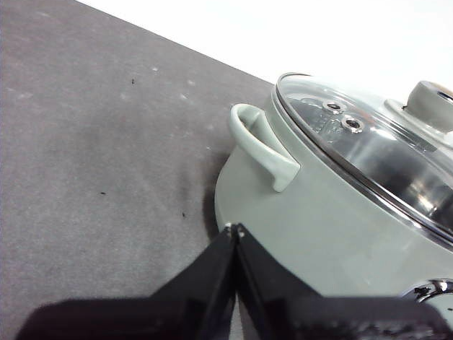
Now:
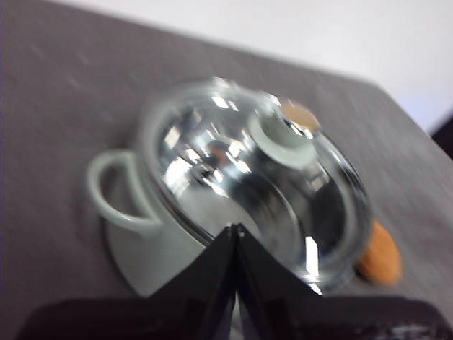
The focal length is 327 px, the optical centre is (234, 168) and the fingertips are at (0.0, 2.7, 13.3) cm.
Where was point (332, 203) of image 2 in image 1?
out of view
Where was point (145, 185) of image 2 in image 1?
[279, 127]
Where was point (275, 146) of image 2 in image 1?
[421, 123]
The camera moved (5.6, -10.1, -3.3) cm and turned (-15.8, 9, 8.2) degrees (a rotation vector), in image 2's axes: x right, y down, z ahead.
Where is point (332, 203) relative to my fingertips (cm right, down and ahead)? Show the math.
In image 1: out of view, so can't triangulate
Depth ≈ 36.6 cm
Right of the camera = (x - centre x) · depth / focal length = (332 - 234) · 36.6 / 327 = 11.0 cm
Down from the camera = (y - centre y) · depth / focal length = (203 - 168) · 36.6 / 327 = 3.9 cm
Offset = (right, down, depth) - fingertips = (11.0, 3.9, 36.6) - (0.0, 2.7, 13.3) = (11.0, 1.2, 23.3) cm
Between the fingers? no
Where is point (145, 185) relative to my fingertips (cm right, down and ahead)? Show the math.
In image 1: (279, 127)
Lens distortion: small
Corrected for the turn = (279, 127) rotated by (15.8, -9, -8.2) degrees = (215, 28)
Disparity in y = 28 - 185 = -157 px
Pixels from centre = 28 - 168 = -140 px
Depth = (focal length · move down - pixels from centre · move ahead) / disparity = (327 · (-10.1) - (-140) · (-3.3)) / (-157) = (-3302.7 - 462) / (-157) = -3764.7 / (-157) = 24.0 cm
Right of the camera = (x - centre x) · depth / focal length = (145 - 234) · 24.0 / 327 = -6.5 cm
Down from the camera = (y - centre y) · depth / focal length = (185 - 168) · 24.0 / 327 = 1.2 cm
Offset = (right, down, depth) - fingertips = (-6.5, 1.2, 24.0) - (0.0, 2.7, 13.3) = (-6.5, -1.5, 10.7) cm
Between the fingers? no
